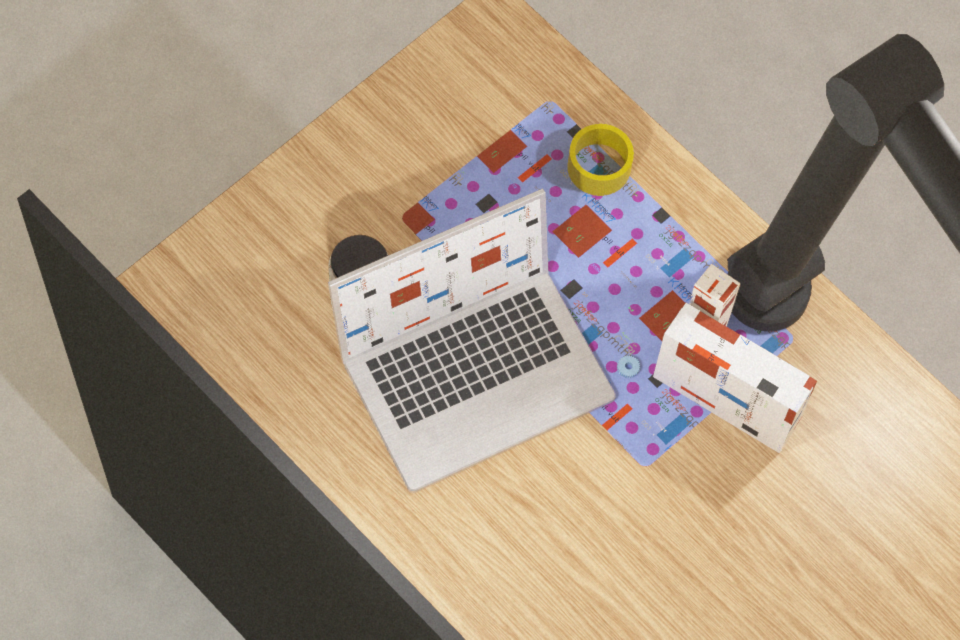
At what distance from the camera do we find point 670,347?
10.482 ft

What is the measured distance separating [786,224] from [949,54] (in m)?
1.445

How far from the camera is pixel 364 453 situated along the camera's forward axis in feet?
10.660

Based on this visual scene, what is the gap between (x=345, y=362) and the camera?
3.288 meters

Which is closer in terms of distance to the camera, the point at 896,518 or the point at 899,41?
the point at 899,41

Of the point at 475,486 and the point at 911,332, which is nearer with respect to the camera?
the point at 475,486

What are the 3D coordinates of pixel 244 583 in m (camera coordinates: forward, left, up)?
(3.555, 0.352, -0.394)

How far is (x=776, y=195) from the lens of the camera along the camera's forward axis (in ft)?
14.005

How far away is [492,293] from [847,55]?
4.367 feet

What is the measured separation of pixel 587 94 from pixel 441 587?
0.783m

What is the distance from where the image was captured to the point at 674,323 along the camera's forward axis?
10.421 ft

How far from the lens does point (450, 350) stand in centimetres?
330.2

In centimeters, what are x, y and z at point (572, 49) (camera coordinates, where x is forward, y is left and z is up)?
(351.7, -13.7, 40.0)

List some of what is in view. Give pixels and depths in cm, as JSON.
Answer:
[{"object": "gear", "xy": [631, 362], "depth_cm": 330.8}]

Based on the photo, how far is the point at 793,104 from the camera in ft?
14.256

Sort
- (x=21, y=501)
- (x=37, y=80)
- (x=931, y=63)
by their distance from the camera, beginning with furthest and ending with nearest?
(x=37, y=80) → (x=21, y=501) → (x=931, y=63)

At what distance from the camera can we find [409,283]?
3208 mm

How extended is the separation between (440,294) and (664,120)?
117.3 centimetres
